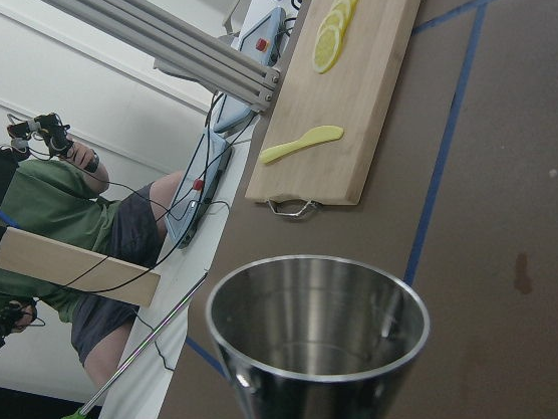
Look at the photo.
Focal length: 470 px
[request] What is the distance between the camera and the spot at x=53, y=150?
A) 123.4cm B) 246.2cm
[reply] A
[request] Can you measure the spot at x=53, y=150 to the spot at x=28, y=227?
A) 22.5cm B) 42.8cm C) 81.4cm D) 154.7cm
[reply] B
[request] what is distance between the spot at x=81, y=114 and the spot at x=539, y=72
A) 244.1cm B) 139.6cm
[reply] A
[request] How far into the scene is the spot at x=199, y=174, counting from the camera?
A) 45.6cm B) 73.7cm C) 119.2cm D) 28.2cm
[reply] C
[request] How far away from the viewer does the spot at x=539, y=72 sit?
A) 135.2cm B) 32.1cm C) 65.9cm
[reply] B
[request] Compute the depth of the spot at x=36, y=132 in camera coordinates.
A) 172.7cm B) 117.7cm
[reply] B
